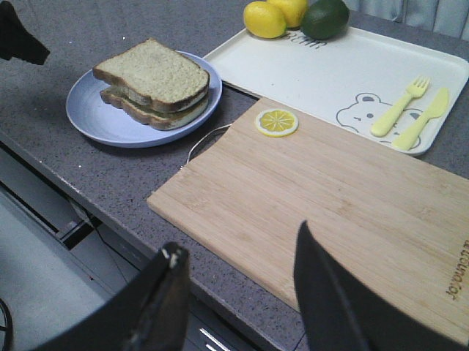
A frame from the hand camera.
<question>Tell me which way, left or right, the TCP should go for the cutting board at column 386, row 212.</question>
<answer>right</answer>
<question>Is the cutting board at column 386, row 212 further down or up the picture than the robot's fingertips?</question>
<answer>up</answer>
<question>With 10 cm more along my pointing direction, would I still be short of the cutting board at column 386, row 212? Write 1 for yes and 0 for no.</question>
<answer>1</answer>
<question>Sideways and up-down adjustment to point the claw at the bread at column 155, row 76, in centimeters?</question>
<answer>11.4 to the left, then 1.2 up</answer>
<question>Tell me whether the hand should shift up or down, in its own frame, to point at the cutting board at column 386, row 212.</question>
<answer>down</answer>
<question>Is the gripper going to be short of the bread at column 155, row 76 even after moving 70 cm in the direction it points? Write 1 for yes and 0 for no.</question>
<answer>0</answer>
